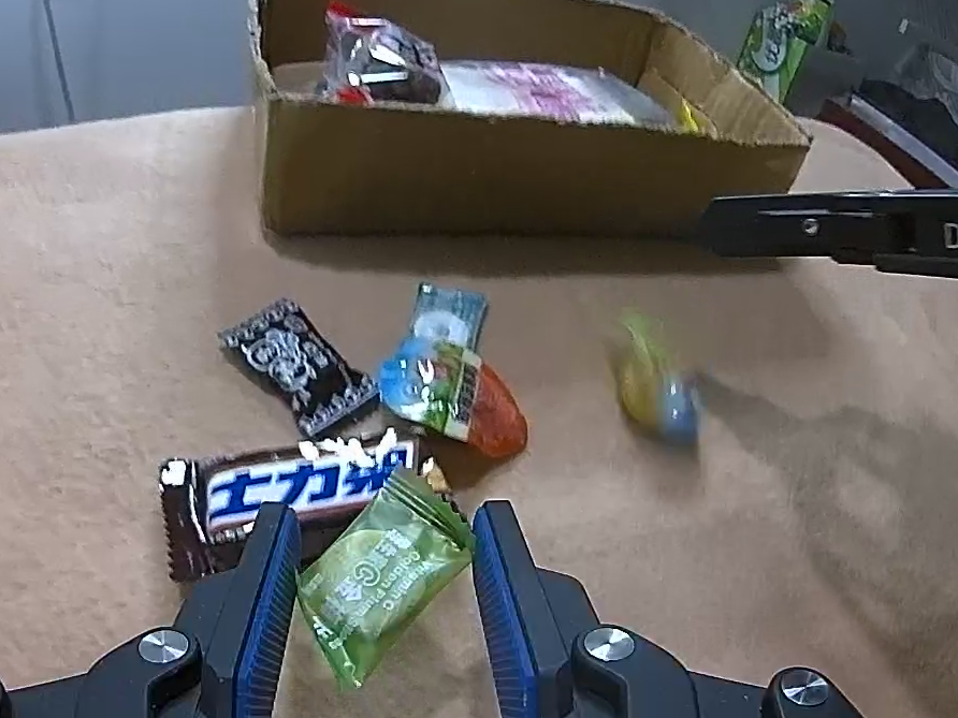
Operator: Tell me the width of the green foil sachet in the real world. No need to be exact.
Robot: That'd be about 20 mm.
Operator: Roughly how far is the cardboard box at 389,167 from the green foil sachet at 401,550 in the actual scene? No need to be exact.
Robot: Approximately 155 mm.
Operator: Of the cardboard box and the green foil sachet, which has the smaller depth?
Robot: The green foil sachet is closest.
